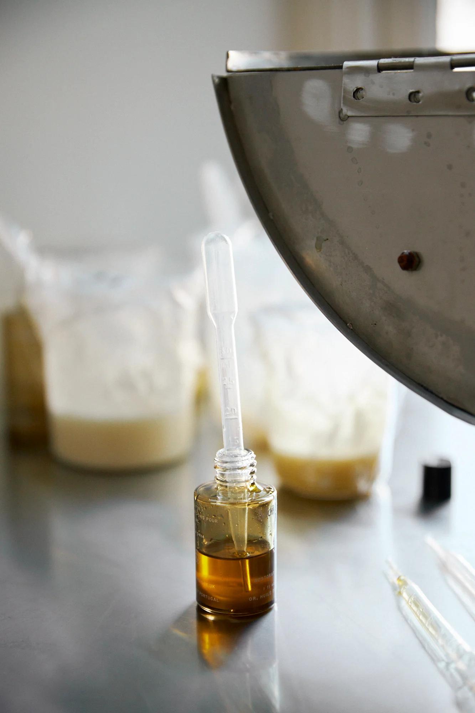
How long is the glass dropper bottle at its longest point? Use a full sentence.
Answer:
Taking its longest dimension, the glass dropper bottle measures about 161 mm.
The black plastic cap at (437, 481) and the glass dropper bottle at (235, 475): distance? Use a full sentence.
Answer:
Measured in 3D, the distance from the black plastic cap at (437, 481) to the glass dropper bottle at (235, 475) is 168 mm.
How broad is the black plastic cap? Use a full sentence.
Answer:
For the black plastic cap, the width is 15 mm.
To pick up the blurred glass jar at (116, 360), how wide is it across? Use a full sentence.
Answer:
The width of the blurred glass jar at (116, 360) is 89 mm.
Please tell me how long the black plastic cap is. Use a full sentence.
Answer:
The longest measurement of the black plastic cap is around 24 mm.
